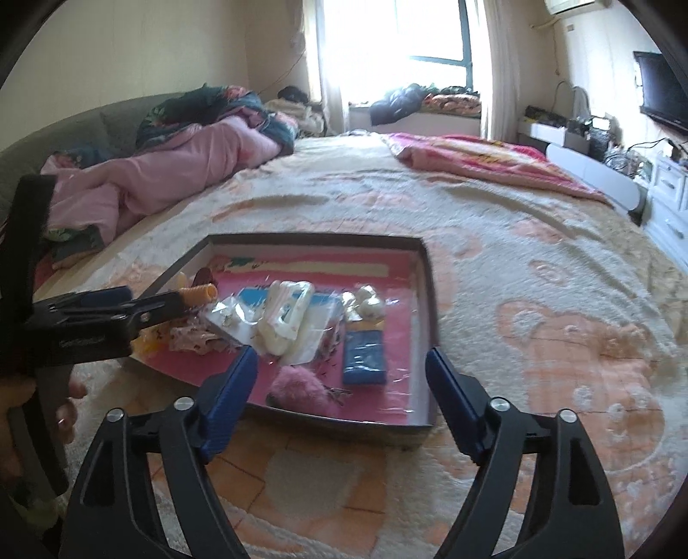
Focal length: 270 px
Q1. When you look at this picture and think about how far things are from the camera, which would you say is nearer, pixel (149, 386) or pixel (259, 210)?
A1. pixel (149, 386)

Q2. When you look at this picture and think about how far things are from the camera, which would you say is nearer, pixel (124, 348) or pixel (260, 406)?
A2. pixel (124, 348)

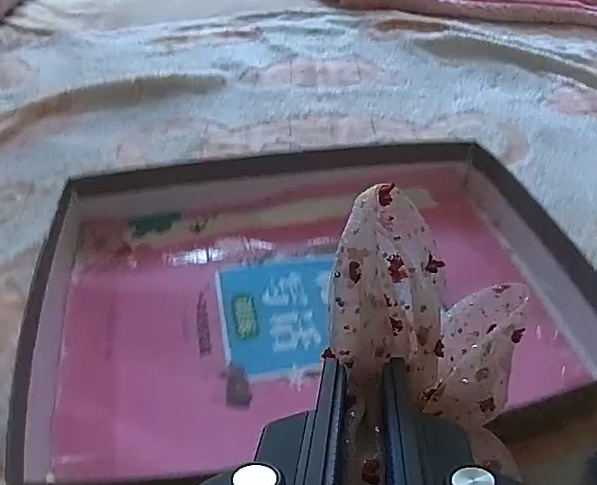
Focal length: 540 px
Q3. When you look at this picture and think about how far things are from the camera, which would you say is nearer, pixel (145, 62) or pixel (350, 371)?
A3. pixel (350, 371)

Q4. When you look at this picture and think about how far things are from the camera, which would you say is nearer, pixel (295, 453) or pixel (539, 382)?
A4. pixel (295, 453)

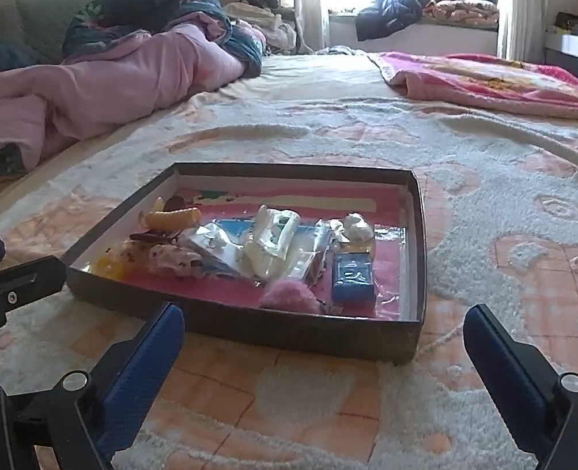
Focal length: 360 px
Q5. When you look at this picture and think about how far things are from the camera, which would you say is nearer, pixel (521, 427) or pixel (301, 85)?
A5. pixel (521, 427)

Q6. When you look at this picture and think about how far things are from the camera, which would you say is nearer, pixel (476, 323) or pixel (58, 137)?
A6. pixel (476, 323)

